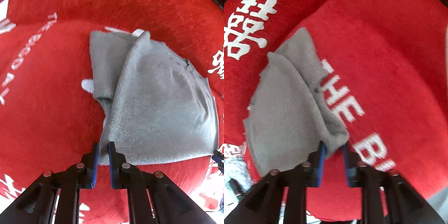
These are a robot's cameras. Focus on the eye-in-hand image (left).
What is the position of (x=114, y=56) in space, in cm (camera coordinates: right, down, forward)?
(0.5, -9.6, 16.4)

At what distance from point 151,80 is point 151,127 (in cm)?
7.7

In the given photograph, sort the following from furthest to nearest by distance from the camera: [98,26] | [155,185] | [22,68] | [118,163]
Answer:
[98,26] → [22,68] → [118,163] → [155,185]

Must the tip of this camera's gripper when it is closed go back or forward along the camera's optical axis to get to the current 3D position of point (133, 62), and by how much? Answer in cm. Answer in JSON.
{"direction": "forward", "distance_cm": 3.3}

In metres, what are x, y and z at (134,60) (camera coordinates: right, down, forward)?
(0.039, -0.088, 0.164)

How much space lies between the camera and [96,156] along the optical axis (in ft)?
0.300

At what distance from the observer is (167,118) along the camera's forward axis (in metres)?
0.157

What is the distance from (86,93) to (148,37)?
0.660ft

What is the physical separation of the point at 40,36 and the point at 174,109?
0.325 metres

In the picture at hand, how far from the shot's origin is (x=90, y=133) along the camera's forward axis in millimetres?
142

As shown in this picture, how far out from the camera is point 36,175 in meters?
0.107

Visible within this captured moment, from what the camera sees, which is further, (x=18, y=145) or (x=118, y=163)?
(x=18, y=145)

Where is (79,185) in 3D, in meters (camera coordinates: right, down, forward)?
(-0.023, 0.054, 0.061)

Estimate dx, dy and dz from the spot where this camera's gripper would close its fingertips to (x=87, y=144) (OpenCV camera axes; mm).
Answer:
(-24, 3, 9)

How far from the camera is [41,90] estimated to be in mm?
133

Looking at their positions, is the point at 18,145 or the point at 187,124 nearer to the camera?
the point at 18,145

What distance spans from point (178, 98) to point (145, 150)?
11.5 cm

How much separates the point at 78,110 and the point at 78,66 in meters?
0.075

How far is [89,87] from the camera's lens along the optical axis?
0.155 meters

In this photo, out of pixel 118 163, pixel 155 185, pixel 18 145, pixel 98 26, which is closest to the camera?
pixel 155 185

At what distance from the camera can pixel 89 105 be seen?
0.488ft

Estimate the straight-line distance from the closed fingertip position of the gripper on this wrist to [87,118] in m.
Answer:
0.043

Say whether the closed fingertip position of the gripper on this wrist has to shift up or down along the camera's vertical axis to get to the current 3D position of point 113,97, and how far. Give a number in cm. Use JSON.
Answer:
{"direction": "up", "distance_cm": 6.1}

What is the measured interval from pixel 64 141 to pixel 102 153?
0.179ft

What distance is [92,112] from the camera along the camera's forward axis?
14.8 centimetres

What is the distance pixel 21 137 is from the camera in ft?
0.368

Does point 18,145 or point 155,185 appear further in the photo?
point 18,145
